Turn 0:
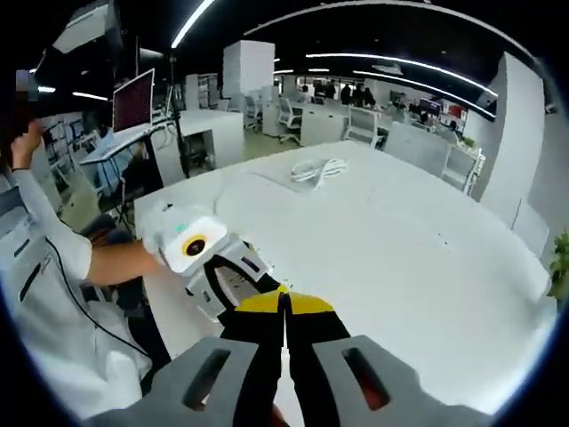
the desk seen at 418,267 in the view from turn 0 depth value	0.314 metres
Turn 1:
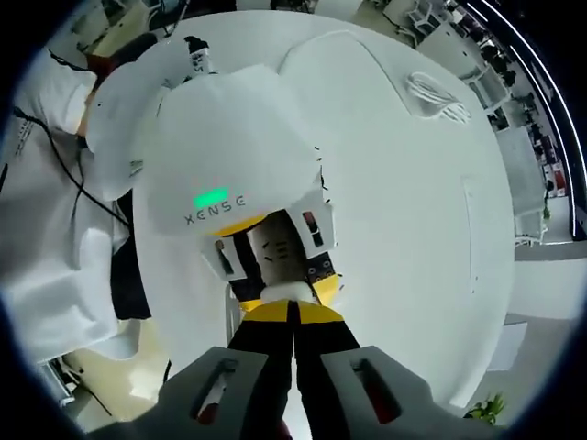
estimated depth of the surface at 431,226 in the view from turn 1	0.261 metres
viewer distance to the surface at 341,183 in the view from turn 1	0.229 metres
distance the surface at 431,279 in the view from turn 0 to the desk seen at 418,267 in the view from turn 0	0.044 metres
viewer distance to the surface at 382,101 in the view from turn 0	3.726 metres
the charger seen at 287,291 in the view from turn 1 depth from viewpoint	0.129 metres
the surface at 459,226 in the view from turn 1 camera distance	0.283 metres
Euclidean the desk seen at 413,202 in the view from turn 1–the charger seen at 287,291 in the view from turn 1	0.236 metres
